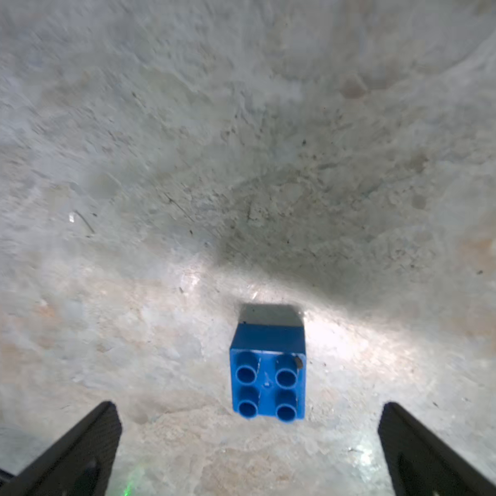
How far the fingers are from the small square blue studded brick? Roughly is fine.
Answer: 2 cm
